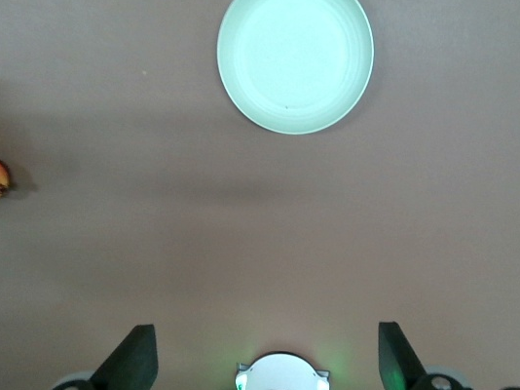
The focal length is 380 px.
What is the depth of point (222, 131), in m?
0.606
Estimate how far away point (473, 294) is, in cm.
67.8
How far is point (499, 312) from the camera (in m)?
0.688
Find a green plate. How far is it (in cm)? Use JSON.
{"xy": [295, 49], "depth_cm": 55.6}
